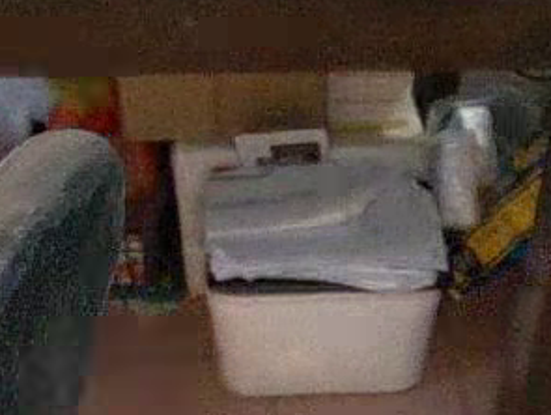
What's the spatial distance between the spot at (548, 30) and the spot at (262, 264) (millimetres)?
511
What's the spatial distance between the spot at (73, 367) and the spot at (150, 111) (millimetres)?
1069
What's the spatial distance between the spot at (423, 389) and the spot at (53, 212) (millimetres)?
1117
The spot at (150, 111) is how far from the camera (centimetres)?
113.0
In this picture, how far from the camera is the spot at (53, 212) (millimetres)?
79
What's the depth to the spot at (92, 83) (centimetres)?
116.3
